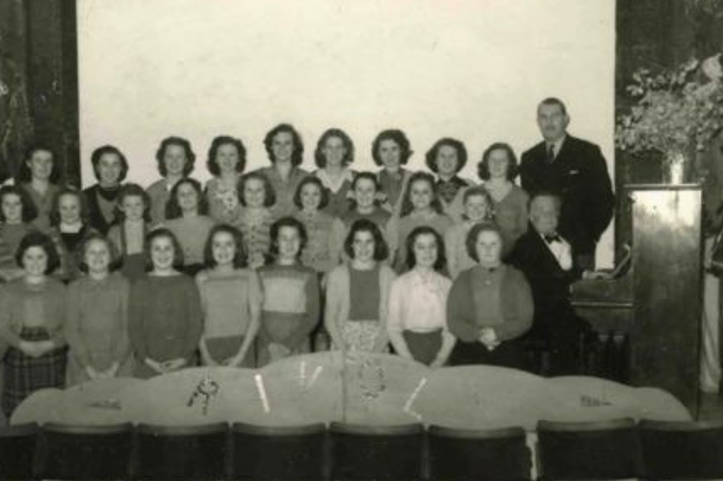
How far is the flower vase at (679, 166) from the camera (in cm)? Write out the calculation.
Edge pixels: (677, 151), (677, 185)
Actual size ≈ 16.4 cm
Size in the image = 185 − 151 = 34 px
Focal length ≈ 1070 px
Distance = focal length × actual size ÷ size in the image = 1070 × 16.4 ÷ 34 = 516.1 cm
